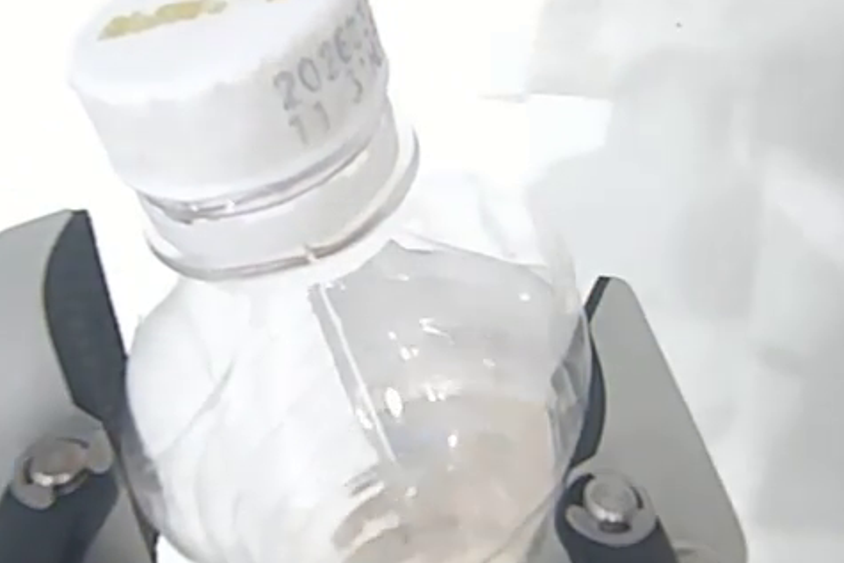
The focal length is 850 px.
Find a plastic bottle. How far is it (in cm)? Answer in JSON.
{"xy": [356, 382], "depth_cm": 10.4}
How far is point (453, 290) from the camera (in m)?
0.11
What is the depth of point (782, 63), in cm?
21.5
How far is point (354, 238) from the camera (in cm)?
10.2
